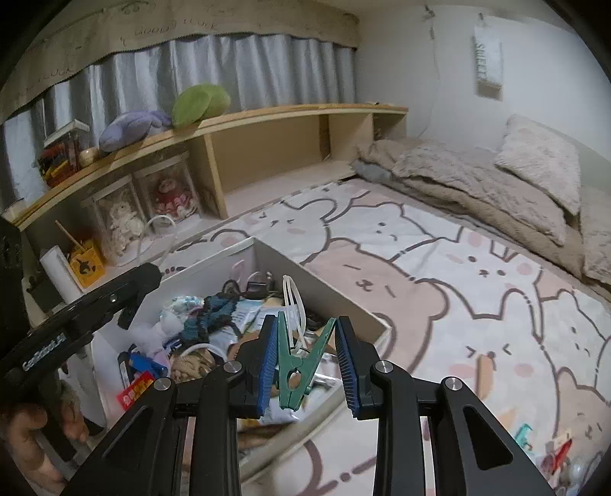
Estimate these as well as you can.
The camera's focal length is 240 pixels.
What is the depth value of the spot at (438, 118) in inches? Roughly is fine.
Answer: 34 inches
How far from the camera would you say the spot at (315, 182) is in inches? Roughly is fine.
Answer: 32 inches
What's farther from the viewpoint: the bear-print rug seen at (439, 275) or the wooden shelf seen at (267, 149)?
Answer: the wooden shelf
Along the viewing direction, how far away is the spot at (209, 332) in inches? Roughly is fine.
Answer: 11 inches
